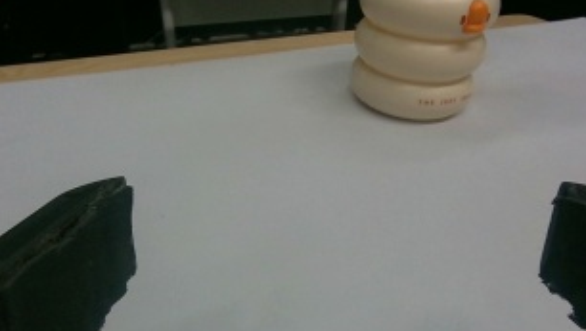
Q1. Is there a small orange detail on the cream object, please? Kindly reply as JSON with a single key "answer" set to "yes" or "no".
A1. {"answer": "yes"}

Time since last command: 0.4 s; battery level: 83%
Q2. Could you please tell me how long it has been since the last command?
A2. It has been 0.4 s since the last command.

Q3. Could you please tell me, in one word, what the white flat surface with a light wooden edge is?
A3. Table

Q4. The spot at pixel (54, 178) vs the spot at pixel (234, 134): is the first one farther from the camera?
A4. no

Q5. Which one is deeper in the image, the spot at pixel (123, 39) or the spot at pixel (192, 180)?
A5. Looks like the spot at pixel (123, 39).

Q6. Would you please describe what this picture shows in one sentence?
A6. A cream, ring-stacked object with an orange detail stands near the far edge of a white tabletop, with two dark gripper fingers visible at the lower left and right.

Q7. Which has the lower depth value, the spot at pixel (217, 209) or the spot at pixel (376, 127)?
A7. The spot at pixel (217, 209) is in front.

